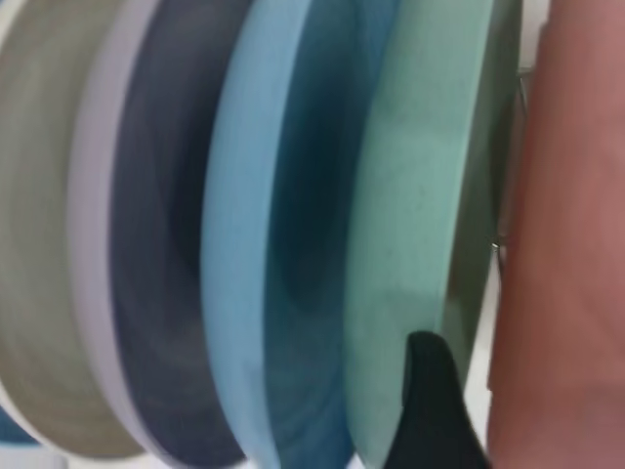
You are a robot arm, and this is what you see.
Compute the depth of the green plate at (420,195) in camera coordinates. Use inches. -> 4.9 in.
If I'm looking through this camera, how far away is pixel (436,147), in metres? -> 0.122 m.
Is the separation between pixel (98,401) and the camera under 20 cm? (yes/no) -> No.
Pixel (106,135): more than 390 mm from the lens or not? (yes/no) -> No.
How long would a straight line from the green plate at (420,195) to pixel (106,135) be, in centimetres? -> 9.7 cm.
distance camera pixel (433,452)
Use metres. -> 0.085 m.
